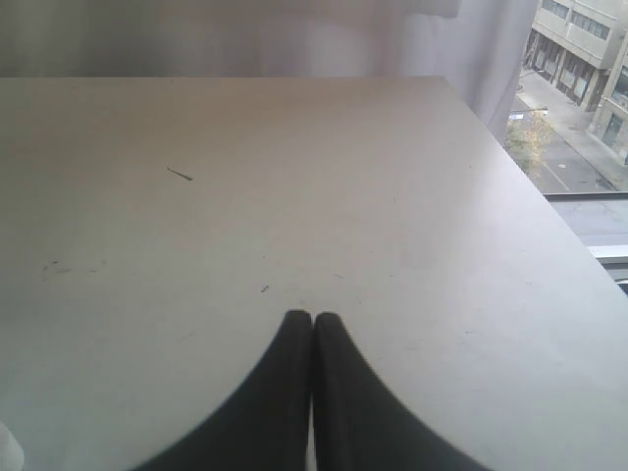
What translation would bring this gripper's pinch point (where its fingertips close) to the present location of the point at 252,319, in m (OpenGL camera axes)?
(-0.039, -0.038, -0.202)

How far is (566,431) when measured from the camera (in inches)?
10.24

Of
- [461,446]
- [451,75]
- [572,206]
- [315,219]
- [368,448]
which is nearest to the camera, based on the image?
[368,448]

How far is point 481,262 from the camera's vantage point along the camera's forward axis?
367 mm

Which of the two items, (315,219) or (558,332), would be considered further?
(315,219)

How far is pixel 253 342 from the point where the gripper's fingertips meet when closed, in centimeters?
19.6

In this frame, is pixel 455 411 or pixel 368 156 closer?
pixel 455 411

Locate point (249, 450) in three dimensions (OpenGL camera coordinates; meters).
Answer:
(-0.008, -0.030, -0.062)

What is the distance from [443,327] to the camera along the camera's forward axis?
1.039 feet

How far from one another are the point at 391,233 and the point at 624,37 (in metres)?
1.903

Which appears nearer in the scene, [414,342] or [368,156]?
[414,342]

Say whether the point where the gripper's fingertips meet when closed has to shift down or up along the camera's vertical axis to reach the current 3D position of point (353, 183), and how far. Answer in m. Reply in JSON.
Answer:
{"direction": "up", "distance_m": 0.062}

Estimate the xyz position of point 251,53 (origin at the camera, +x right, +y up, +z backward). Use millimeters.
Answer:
(-87, 228, -688)

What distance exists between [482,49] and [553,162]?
1.421 metres

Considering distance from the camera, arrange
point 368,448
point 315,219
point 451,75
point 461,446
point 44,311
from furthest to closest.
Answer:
1. point 451,75
2. point 315,219
3. point 44,311
4. point 461,446
5. point 368,448

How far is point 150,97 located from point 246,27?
0.166 metres

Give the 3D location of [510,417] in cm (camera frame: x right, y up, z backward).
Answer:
(10.8, -11.1, -26.7)

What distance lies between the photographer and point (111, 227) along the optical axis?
40.2cm

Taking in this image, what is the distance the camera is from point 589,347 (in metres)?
0.305

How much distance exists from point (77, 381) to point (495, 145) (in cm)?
43.8

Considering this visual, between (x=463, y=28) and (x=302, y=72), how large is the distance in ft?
0.765

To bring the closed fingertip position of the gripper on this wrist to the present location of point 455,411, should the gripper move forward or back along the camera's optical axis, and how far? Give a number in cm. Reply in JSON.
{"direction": "forward", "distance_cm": 14.9}

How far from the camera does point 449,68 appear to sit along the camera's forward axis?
2.348 ft

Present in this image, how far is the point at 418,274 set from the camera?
0.357 m

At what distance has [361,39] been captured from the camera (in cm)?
68.6

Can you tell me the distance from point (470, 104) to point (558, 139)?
1474mm

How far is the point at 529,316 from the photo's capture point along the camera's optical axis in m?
0.326
